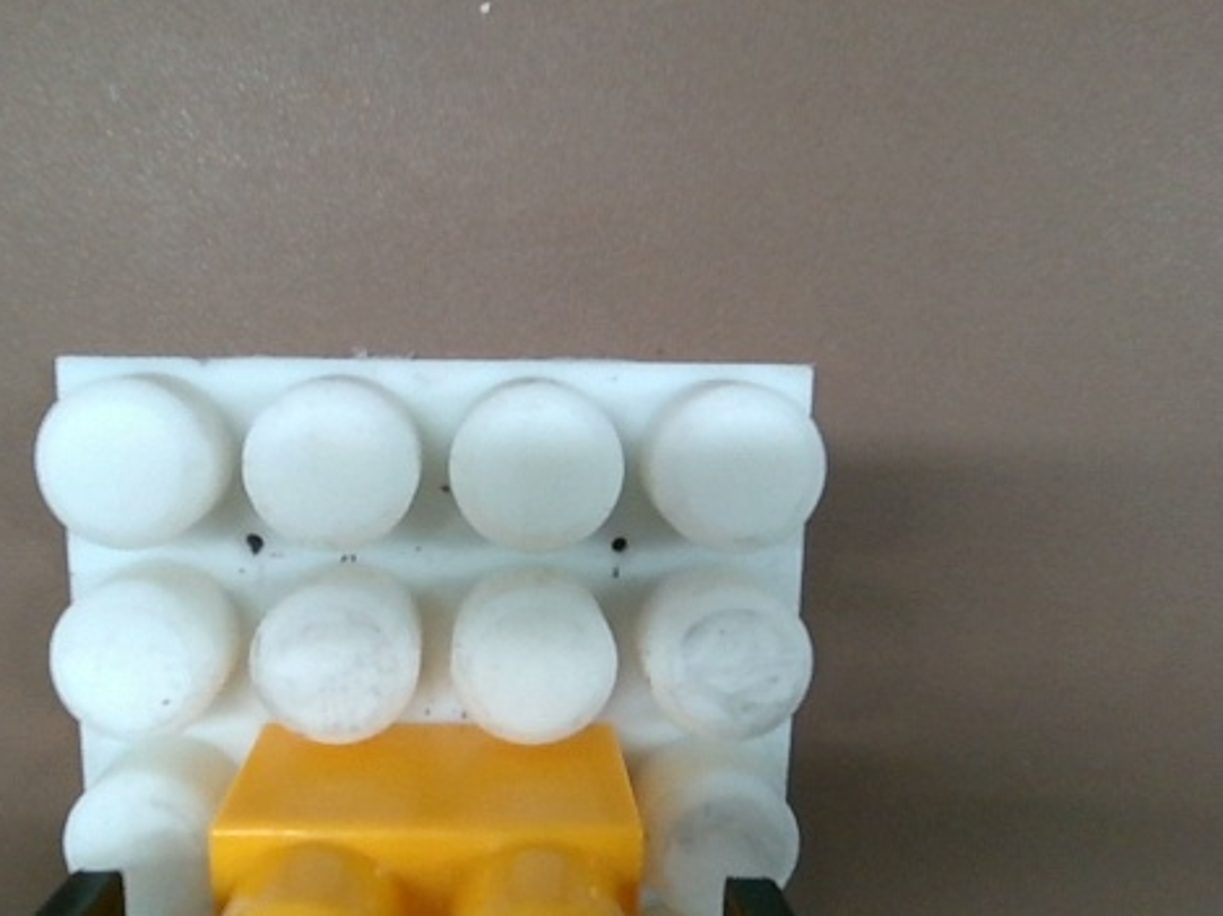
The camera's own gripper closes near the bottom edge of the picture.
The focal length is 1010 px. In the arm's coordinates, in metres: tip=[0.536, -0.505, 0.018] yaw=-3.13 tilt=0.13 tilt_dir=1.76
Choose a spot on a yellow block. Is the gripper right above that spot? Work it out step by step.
Yellow block: at (430, 831)
Where the gripper would land: (428, 897)
Offset right in the image ≈ 0.001 m
Offset up in the image ≈ 0.021 m
Image right, in the arm's axes = (cos(yaw), sin(yaw)) = (cos(-3.13), sin(-3.13)) = (-1.000, -0.012)
Image up, in the arm's axes = (-sin(yaw), cos(yaw)) = (0.012, -1.000)
Move = offset right × image right + offset up × image up = 0.001 × (-1.000, -0.012) + 0.021 × (0.012, -1.000) = (-0.001, -0.021) m
Target = tip + move = (0.536, -0.505) + (-0.001, -0.021) = (0.535, -0.526) m
Distance to move = √((-0.001)² + (-0.021)²) = 0.021 m
Lined up (within 0.02 m)? 0.021 ≥ 0.02, so no
